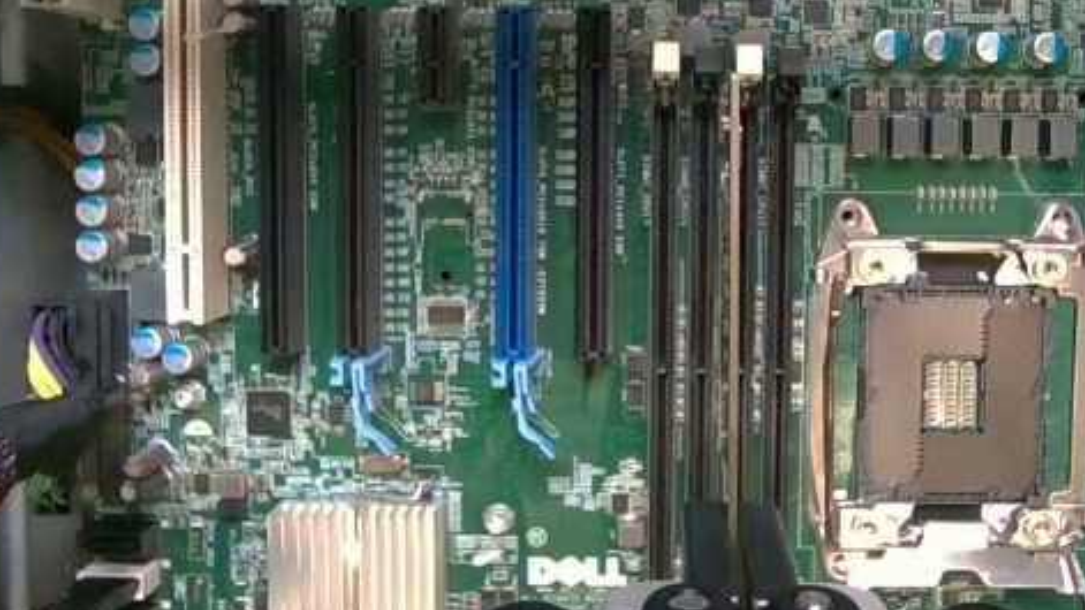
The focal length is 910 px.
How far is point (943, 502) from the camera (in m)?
0.244
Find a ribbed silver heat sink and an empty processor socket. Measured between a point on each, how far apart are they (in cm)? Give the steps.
Ribbed silver heat sink: pixel (355, 572), depth ≈ 23.9 cm
Empty processor socket: pixel (954, 399), depth ≈ 24.4 cm
Difference in the image plane ≈ 16.6 cm
Depth difference = 24.4 - 23.9 = 0.5 cm
Distance = sqrt(difference in the image plane^2 + depth difference^2) = sqrt(16.6^2 + 0.5^2) = 16.6 cm
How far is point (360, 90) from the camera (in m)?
0.237
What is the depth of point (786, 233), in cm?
23.9
